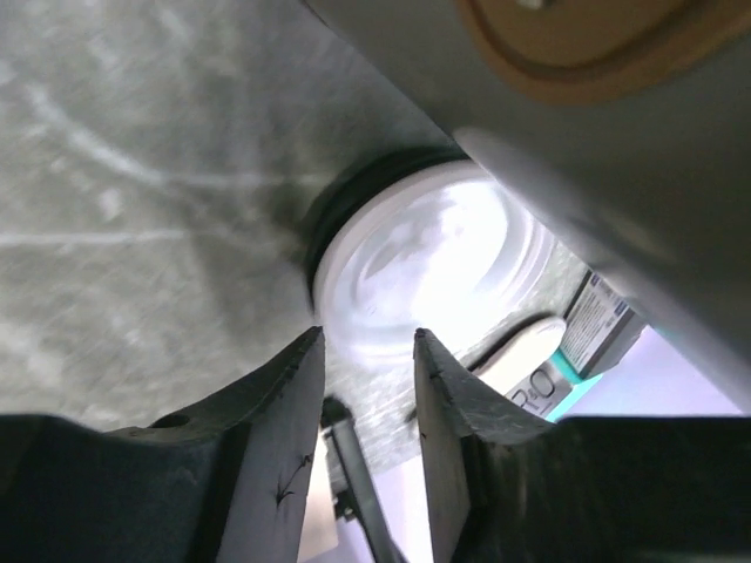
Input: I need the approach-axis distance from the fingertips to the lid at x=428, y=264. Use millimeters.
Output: approximately 50mm
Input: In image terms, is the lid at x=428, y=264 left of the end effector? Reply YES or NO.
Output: NO
